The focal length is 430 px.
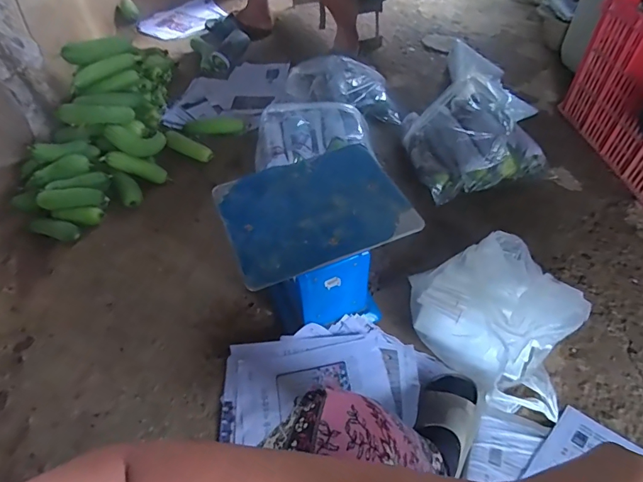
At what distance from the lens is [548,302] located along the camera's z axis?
2.462 feet

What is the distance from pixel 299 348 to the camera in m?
0.835

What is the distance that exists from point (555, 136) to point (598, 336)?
692 mm

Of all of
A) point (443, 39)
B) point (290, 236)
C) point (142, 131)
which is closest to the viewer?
point (290, 236)

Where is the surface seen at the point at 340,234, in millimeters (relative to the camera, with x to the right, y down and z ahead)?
(31, -11, 684)

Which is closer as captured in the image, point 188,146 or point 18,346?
point 18,346

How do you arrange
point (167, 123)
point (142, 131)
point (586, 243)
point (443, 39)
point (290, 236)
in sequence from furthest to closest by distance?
point (443, 39), point (167, 123), point (142, 131), point (586, 243), point (290, 236)

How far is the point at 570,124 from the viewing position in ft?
4.268

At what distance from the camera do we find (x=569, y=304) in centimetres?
77.2

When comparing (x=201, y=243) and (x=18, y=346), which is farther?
(x=201, y=243)

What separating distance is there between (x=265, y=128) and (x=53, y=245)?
614 millimetres

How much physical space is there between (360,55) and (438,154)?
683 millimetres

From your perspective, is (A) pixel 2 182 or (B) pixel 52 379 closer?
(B) pixel 52 379

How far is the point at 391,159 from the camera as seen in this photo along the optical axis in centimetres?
127.6

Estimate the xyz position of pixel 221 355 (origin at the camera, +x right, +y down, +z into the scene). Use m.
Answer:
(-0.202, 0.232, 0.867)

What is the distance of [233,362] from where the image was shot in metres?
0.836

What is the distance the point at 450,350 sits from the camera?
2.649 ft

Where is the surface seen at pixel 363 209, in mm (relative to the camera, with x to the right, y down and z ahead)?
(72, -53, 721)

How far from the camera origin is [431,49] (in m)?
1.661

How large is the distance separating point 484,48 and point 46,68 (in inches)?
59.74

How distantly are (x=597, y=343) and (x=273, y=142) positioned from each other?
34.51 inches

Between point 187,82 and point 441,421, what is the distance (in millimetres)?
1381

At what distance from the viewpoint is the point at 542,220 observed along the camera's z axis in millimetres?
1058
